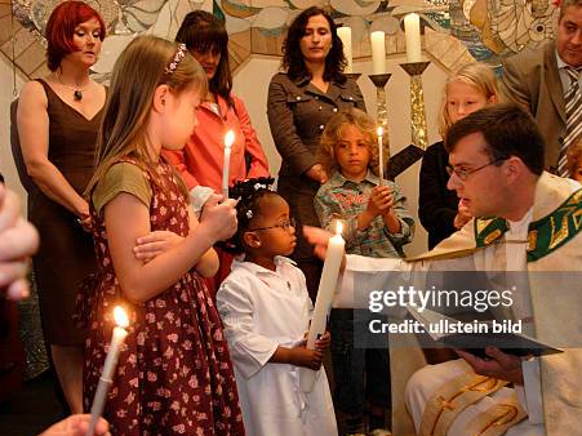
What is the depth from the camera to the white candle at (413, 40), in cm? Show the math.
Edges: (411, 12), (414, 62)
True size parallel to the image plane ≈ 29.4 cm
Size in the image = √((414 − 411)² + (62 − 12)²) = 50 px
Focal length ≈ 820 px
Distance from the camera = focal length × true size / size in the image = 820 × 29.4 / 50 = 482.2 cm
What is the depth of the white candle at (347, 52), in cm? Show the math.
Edges: (343, 26), (351, 73)
True size parallel to the image plane ≈ 30.0 cm
Size in the image = √((351 − 343)² + (73 − 26)²) = 48 px
Distance from the camera = focal length × true size / size in the image = 820 × 30.0 / 48 = 512.5 cm
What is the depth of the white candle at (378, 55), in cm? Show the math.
Edges: (377, 30), (380, 74)
True size parallel to the image plane ≈ 26.5 cm
Size in the image = √((380 − 377)² + (74 − 30)²) = 44 px
Distance from the camera = focal length × true size / size in the image = 820 × 26.5 / 44 = 493.9 cm
